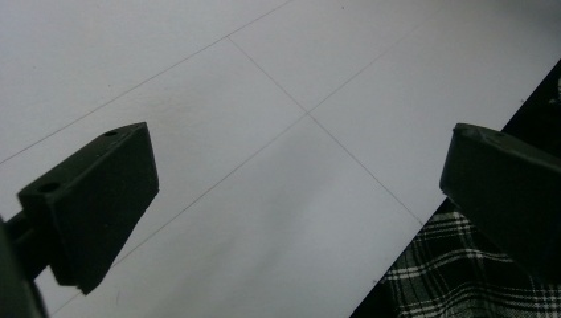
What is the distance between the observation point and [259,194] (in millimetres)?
177

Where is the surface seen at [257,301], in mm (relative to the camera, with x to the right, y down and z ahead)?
(-12, 76, 153)

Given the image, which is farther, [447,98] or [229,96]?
[447,98]

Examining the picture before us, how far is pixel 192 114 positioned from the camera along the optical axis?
0.636 feet

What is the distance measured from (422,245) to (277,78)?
0.569 feet

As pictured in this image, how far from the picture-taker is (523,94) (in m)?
0.237

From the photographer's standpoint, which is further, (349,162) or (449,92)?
(449,92)

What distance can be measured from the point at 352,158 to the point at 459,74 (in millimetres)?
130

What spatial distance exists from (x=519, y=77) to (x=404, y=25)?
10.8cm

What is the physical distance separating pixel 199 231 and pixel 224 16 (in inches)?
6.76

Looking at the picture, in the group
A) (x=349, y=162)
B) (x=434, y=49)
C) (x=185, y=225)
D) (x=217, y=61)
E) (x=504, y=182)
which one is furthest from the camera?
(x=434, y=49)

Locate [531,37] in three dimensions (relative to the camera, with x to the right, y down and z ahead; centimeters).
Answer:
(23.7, -11.4, 26.8)

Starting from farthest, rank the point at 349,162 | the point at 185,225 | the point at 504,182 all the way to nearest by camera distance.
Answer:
the point at 349,162, the point at 185,225, the point at 504,182

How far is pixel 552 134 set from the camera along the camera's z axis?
0.225m

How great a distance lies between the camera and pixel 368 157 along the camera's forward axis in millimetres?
196

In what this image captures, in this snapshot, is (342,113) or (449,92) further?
(449,92)

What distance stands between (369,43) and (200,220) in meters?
0.194

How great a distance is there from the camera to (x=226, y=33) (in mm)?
226

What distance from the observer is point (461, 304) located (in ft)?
0.684

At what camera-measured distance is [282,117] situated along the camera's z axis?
201 mm

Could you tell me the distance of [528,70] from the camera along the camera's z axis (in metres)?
0.250

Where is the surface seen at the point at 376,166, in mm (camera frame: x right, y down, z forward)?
(66, 5, 194)

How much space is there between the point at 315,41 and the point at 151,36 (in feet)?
0.419
